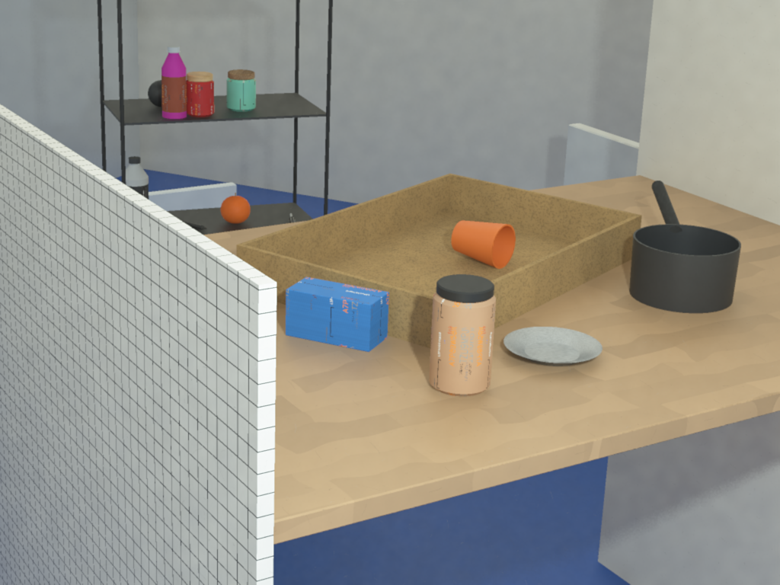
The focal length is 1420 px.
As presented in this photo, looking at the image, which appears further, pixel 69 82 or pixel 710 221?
pixel 69 82

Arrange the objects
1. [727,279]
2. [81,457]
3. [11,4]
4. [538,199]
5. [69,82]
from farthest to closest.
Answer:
1. [69,82]
2. [11,4]
3. [538,199]
4. [727,279]
5. [81,457]

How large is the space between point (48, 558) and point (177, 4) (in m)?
4.329

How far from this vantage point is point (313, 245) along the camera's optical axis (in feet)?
7.789

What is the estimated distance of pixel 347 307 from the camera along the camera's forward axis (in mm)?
2016

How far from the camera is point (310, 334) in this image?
2.055 meters

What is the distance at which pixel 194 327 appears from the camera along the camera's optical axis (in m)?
1.596

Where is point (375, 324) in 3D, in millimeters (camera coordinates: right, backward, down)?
(-20, -2029, 45)

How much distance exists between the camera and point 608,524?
10.818 ft

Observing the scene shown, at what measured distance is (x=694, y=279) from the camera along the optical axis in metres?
2.208

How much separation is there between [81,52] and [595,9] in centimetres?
214.7

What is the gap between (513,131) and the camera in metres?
5.745

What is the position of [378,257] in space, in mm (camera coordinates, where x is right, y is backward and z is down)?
(-19, -2421, -59)

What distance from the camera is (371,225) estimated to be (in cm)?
249.9

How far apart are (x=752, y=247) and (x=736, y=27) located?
454mm

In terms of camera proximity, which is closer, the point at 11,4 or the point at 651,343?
the point at 651,343

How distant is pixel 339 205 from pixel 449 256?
3.681 metres
